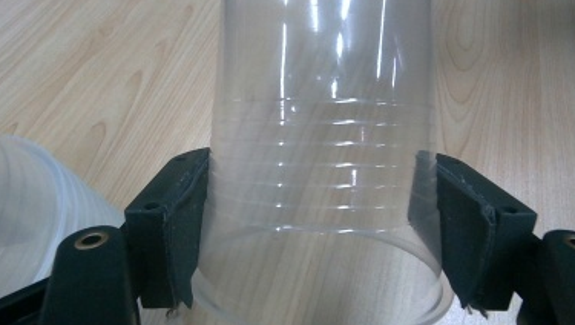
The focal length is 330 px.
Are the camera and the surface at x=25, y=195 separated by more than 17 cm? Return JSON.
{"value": false}
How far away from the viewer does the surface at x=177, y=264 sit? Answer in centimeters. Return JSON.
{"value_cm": 7.2}
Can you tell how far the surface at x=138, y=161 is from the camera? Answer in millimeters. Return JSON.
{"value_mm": 204}
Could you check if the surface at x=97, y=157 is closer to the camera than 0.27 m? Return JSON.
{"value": true}
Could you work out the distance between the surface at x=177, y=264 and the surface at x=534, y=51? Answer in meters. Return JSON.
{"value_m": 0.266}
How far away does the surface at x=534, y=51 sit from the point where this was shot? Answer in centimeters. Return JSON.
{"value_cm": 22.8}
